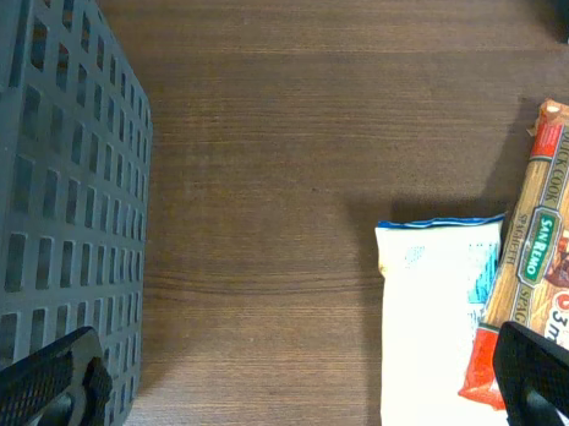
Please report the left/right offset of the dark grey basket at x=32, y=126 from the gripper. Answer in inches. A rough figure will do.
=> I'd say 5 in left.
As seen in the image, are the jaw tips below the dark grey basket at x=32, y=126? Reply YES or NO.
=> YES.
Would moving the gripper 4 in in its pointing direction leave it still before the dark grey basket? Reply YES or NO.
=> YES
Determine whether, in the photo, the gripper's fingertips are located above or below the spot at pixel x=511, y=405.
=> The gripper's fingertips appear above the spot at pixel x=511, y=405 in the photo.
